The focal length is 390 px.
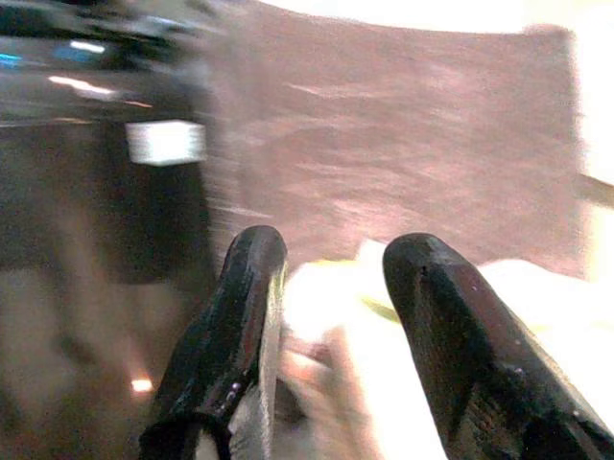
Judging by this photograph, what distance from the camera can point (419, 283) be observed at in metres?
0.079

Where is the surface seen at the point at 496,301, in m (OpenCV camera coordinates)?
(0.033, 0.013, 0.068)

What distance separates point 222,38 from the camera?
0.817 ft

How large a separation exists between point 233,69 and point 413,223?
16.0 centimetres

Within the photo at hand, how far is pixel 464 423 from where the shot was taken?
0.212ft

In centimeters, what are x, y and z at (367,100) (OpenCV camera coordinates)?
(4.1, -8.5, 26.5)

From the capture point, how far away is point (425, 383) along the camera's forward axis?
0.266 ft

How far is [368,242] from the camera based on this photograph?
0.873ft

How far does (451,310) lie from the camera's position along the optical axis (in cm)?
6.8

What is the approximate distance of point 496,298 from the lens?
6.9 cm

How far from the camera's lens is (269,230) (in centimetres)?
10.3

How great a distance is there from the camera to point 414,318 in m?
0.085

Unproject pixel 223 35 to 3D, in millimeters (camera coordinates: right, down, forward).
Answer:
(-54, -121, 248)
